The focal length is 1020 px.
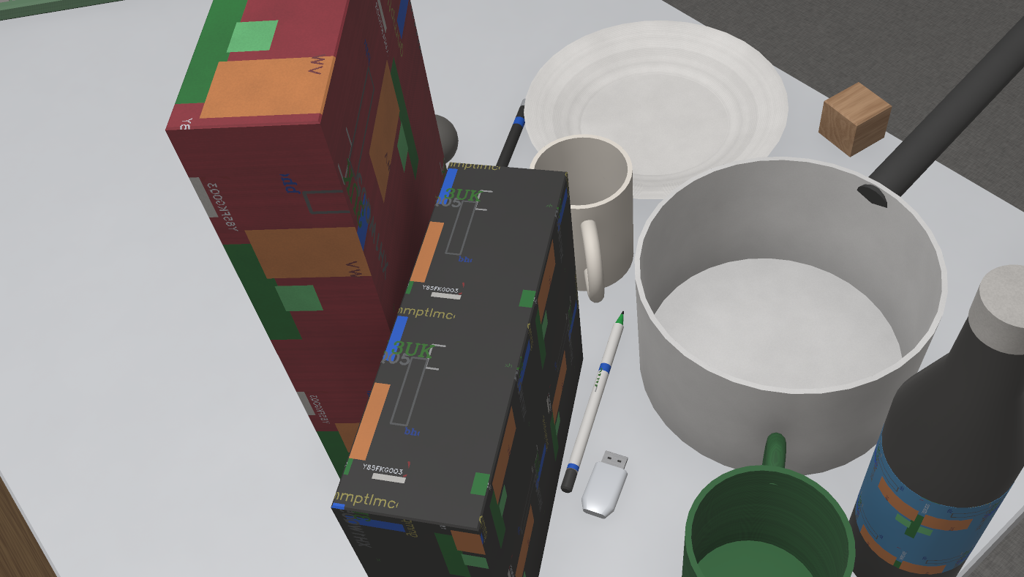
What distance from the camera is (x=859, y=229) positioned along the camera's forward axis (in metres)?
0.633

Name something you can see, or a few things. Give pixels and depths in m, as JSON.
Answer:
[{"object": "block", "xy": [854, 118], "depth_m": 0.722}]

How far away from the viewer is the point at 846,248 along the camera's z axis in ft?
2.139

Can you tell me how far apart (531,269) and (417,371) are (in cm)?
7.6

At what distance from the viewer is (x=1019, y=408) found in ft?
1.370

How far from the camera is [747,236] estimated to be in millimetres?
674

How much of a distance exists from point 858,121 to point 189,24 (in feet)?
1.932

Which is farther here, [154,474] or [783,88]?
[783,88]

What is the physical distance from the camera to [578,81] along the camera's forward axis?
809mm

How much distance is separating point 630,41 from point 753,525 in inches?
16.76

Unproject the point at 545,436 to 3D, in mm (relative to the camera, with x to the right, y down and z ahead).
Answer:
(18, 79, 544)

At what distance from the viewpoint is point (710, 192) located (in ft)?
2.079

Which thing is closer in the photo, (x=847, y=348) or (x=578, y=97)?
(x=847, y=348)

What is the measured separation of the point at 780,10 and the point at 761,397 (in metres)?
1.515

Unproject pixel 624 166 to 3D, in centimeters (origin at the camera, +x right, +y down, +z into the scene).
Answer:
(7.3, -7.9, 66.0)

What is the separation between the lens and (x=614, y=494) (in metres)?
0.591

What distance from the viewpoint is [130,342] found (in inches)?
27.85
